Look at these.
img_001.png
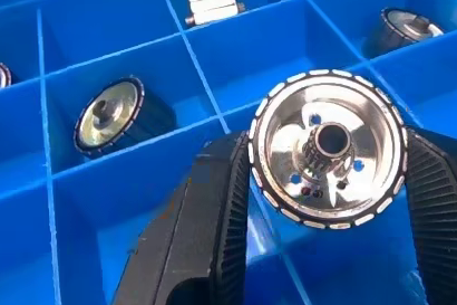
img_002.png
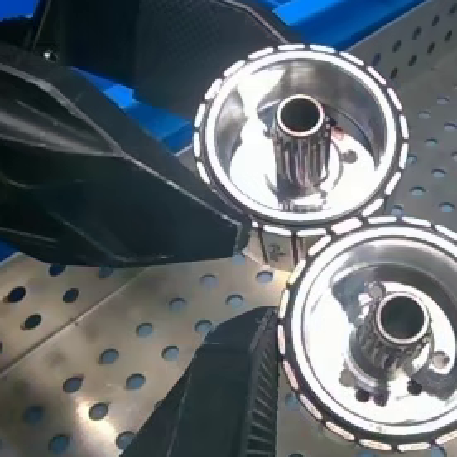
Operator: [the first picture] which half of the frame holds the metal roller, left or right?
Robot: right
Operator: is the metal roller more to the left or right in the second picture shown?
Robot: right
